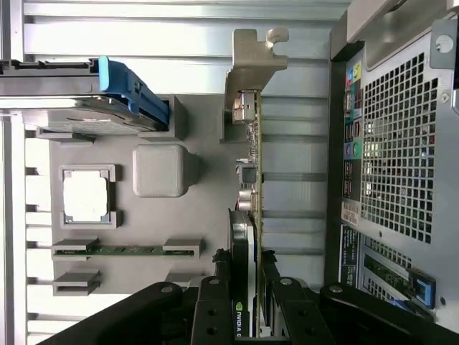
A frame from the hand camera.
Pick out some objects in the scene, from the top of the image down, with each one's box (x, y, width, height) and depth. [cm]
1. gray plastic block: [138, 94, 50, 48], 26.6 cm
2. hard drive: [0, 96, 164, 39], 17.2 cm
3. gray plastic block: [217, 111, 31, 32], 28.2 cm
4. gray plastic block: [35, 128, 60, 16], 25.4 cm
5. gray plastic block: [133, 144, 66, 54], 15.4 cm
6. gray plastic block: [52, 236, 47, 16], 27.7 cm
7. gray plastic block: [163, 239, 40, 20], 27.6 cm
8. green RAM stick: [54, 245, 140, 12], 28.2 cm
9. gray plastic block: [52, 270, 48, 26], 27.8 cm
10. gray plastic block: [165, 272, 41, 16], 28.3 cm

